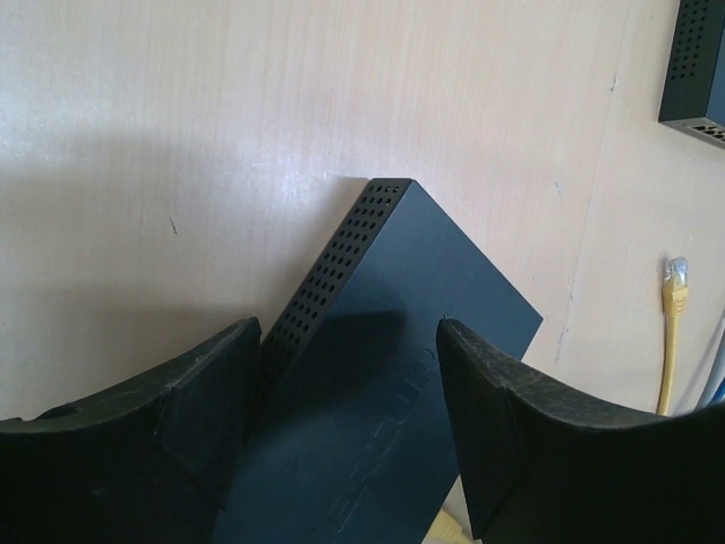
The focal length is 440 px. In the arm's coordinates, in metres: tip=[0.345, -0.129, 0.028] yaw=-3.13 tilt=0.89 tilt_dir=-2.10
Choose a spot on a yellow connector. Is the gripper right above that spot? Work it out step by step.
Yellow connector: at (675, 272)
Spot straight below the gripper: (348, 326)
Error right in the image ≈ 0.281 m
Error up in the image ≈ -0.009 m (measured parallel to the ground, though from here the point appears above the landing spot)
Image right, in the arm's axes = (cos(yaw), sin(yaw)) = (cos(-3.13), sin(-3.13)) = (-1.000, -0.012)
Image up, in the arm's axes = (-sin(yaw), cos(yaw)) = (0.012, -1.000)
Move = error right * image right + error up * image up = 0.281 * (-1.000, -0.012) + (-0.009) * (0.012, -1.000) = (-0.281, 0.006) m
New position = tip + move = (0.345, -0.129) + (-0.281, 0.006) = (0.064, -0.123) m
Length of the move = sqrt((-0.281)^2 + 0.006^2) = 0.281 m
Lined up (within 0.02 m)? 0.281 >= 0.02, so no
